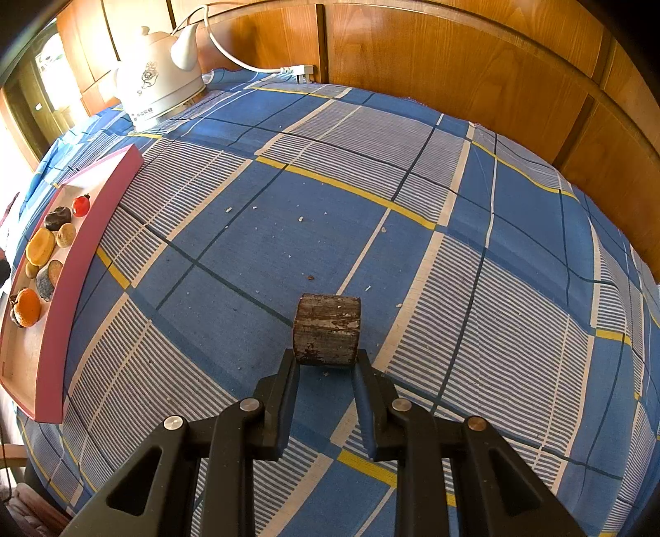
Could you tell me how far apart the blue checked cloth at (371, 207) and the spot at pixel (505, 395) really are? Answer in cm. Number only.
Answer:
15.4
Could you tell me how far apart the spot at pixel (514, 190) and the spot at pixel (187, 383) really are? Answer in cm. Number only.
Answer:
30.9
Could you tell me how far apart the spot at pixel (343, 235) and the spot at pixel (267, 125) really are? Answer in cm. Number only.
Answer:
17.3
